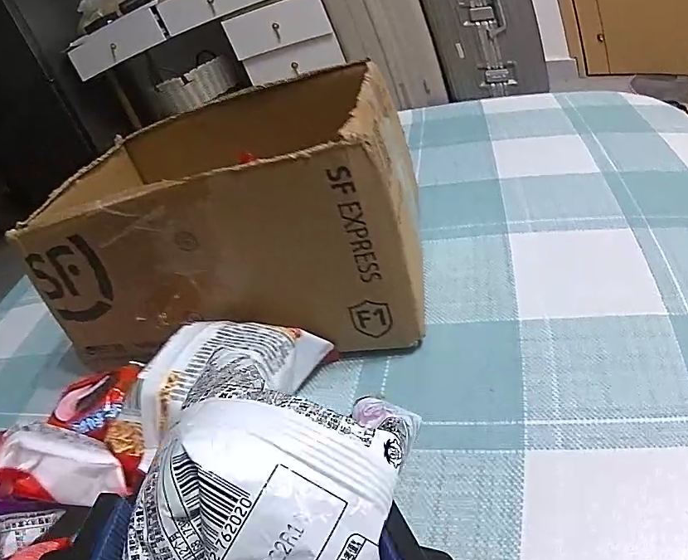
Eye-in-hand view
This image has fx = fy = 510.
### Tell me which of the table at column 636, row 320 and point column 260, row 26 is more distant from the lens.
Point column 260, row 26 is the more distant one.

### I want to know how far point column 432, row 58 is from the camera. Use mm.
About 1555 millimetres.

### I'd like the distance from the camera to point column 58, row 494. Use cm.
Roughly 15.5 centimetres.

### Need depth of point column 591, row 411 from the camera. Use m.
0.179 metres, roughly.

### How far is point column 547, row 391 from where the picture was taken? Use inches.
Its depth is about 7.6 inches.

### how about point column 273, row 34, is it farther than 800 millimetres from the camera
Yes

